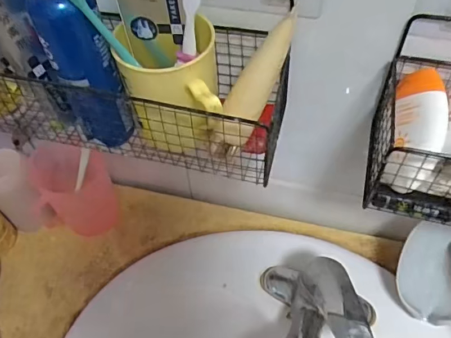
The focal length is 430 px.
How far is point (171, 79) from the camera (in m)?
0.317
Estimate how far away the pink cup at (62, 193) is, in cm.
55.5
